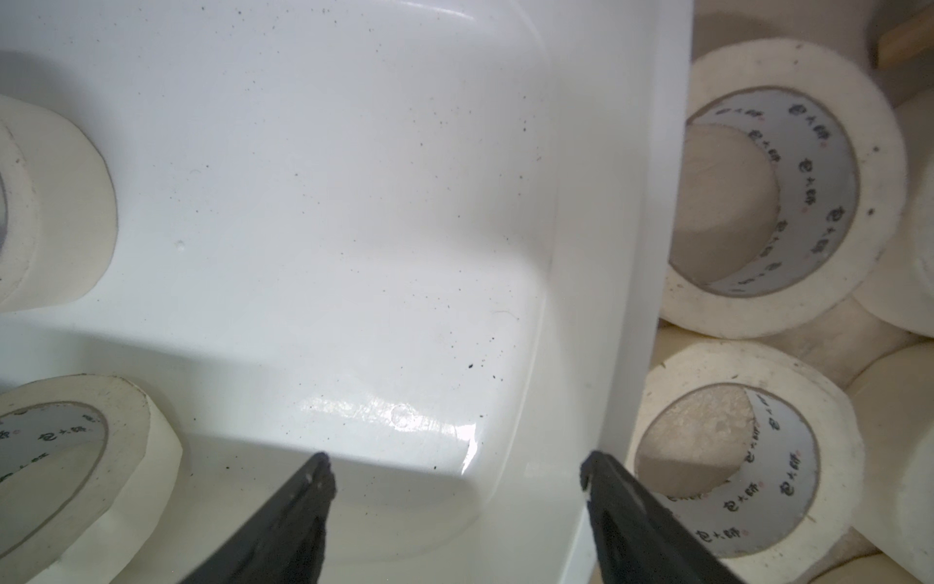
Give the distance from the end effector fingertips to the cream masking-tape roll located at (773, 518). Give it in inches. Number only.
6.8
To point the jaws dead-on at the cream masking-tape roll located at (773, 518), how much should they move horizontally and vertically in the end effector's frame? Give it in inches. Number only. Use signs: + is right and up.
6.0, -3.0
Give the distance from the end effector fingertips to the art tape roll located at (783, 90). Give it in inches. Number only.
7.3
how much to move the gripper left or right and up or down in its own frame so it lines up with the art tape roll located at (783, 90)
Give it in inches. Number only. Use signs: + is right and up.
5.1, 3.8
